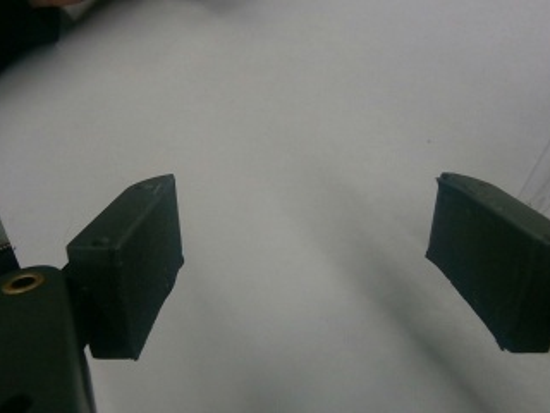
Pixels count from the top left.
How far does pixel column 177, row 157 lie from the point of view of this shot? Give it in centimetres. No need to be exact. 20 cm
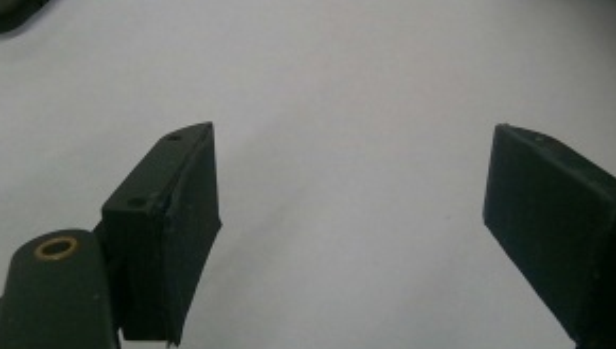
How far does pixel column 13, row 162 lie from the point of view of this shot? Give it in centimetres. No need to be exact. 14 cm
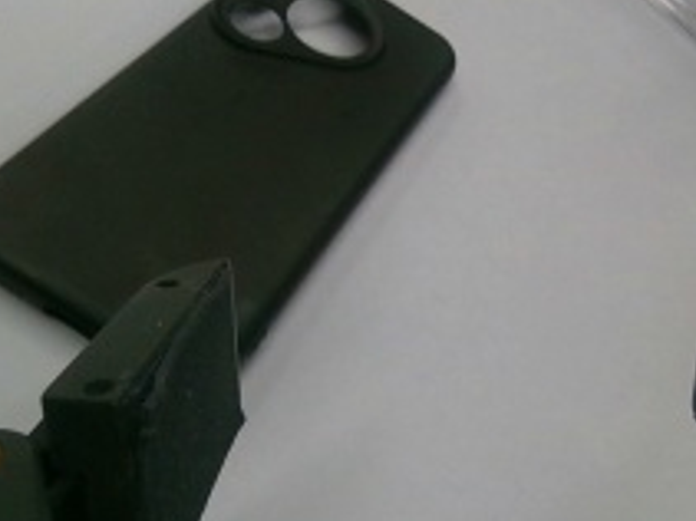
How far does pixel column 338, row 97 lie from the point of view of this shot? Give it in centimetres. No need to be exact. 23 cm
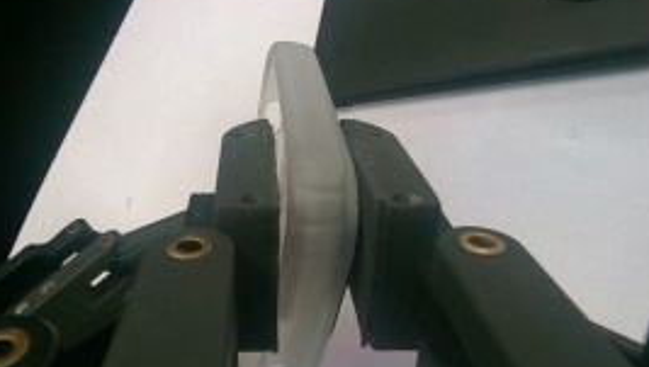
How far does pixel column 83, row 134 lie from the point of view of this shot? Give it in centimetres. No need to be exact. 43 cm
